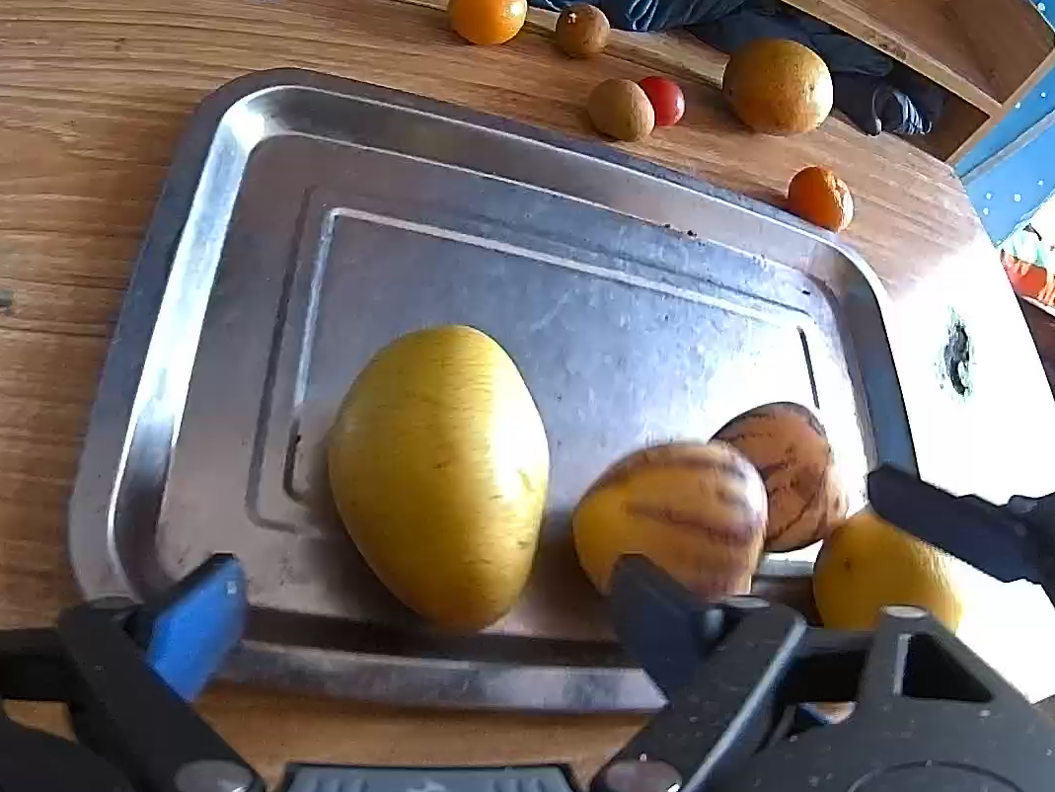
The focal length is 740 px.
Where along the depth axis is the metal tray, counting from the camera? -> roughly 9.4 in
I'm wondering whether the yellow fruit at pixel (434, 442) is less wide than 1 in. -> no
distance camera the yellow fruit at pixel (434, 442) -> roughly 6.3 in
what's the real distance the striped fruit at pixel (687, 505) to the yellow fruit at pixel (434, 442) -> roughly 2.6 in
